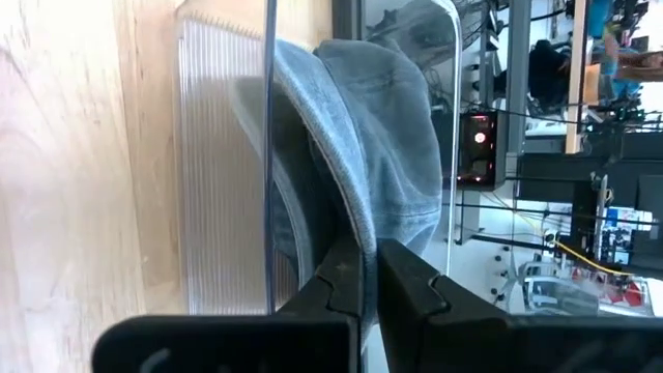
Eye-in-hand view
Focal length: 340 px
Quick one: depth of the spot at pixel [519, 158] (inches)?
I'd estimate 95.7 inches.
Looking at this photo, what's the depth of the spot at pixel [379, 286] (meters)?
Maybe 0.089 meters.
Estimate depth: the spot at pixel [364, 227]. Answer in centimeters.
Around 8.9 centimeters.
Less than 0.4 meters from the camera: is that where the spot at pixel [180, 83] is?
Yes
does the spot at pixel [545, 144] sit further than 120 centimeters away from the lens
Yes
